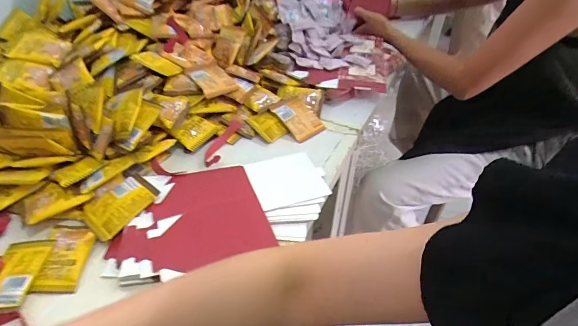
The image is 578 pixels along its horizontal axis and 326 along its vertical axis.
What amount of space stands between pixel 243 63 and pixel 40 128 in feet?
1.304

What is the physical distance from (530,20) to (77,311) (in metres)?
0.816

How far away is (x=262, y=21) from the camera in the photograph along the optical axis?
2.611 ft

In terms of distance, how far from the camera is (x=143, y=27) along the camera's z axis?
0.720 metres

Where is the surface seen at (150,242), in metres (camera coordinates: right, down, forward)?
(-0.180, 0.102, 0.443)

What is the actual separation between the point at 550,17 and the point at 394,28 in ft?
1.459

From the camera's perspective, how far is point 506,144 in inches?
33.32

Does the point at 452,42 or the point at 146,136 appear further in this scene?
the point at 452,42

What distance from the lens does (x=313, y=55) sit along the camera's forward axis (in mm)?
792

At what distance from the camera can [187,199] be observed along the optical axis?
486mm

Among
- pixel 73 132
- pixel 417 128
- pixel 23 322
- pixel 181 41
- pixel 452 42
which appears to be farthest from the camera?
pixel 452 42

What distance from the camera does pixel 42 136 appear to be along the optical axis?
504mm

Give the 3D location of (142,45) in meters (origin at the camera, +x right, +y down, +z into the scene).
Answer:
(-0.302, -0.242, 0.703)

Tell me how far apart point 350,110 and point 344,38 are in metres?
0.231

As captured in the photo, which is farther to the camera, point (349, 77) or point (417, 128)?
point (417, 128)

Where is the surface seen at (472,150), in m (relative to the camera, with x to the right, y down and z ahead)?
(0.460, -0.030, 0.858)

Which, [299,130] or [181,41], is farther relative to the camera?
[181,41]

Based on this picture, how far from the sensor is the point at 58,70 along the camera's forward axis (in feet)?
1.948

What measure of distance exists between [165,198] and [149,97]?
195mm

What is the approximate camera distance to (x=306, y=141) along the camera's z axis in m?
0.611

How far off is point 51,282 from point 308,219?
325 mm

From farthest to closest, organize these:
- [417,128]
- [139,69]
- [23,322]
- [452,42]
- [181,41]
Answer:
[452,42], [417,128], [181,41], [139,69], [23,322]

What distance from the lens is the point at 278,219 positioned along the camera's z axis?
0.469 metres
